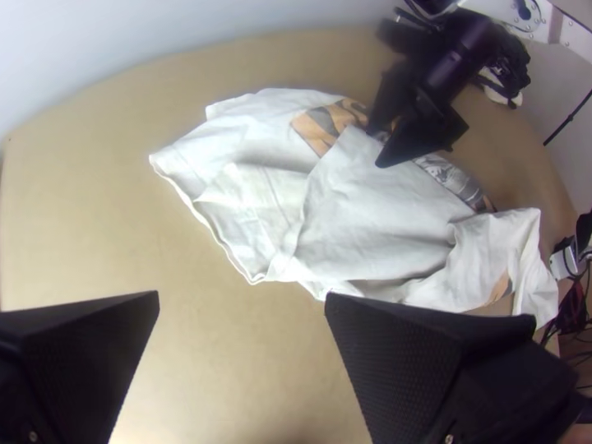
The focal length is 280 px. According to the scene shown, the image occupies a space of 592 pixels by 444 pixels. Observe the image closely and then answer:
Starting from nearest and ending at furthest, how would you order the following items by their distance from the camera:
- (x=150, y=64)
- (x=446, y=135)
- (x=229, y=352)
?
1. (x=446, y=135)
2. (x=229, y=352)
3. (x=150, y=64)

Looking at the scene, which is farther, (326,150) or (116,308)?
(326,150)

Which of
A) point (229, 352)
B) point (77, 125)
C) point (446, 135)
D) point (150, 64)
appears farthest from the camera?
point (150, 64)

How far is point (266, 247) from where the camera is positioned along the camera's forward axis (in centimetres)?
30.0

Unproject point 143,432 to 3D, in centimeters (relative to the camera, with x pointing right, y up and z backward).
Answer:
(-15.2, -23.3, -21.1)

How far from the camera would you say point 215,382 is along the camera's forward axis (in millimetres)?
251

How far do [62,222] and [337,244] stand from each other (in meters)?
0.355

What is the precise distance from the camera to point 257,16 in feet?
1.757

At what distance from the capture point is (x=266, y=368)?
0.266m

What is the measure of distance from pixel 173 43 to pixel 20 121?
0.426 metres

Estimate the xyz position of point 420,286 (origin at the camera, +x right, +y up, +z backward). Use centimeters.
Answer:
(14.1, -6.9, -28.8)

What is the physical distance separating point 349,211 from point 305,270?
0.085m

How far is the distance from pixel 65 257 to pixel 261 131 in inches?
11.93

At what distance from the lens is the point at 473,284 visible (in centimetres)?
29.5

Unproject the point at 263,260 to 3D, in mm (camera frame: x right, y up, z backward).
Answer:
(-34, -40, -297)

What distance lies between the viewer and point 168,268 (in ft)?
0.948

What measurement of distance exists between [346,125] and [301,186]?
0.110 m

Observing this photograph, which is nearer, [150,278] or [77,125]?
[150,278]

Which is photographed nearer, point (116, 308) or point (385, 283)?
point (116, 308)

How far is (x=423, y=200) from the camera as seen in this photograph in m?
0.334

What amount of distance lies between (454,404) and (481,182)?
0.486 metres

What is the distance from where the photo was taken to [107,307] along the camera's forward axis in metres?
0.062

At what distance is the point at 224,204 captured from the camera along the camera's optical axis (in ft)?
1.027
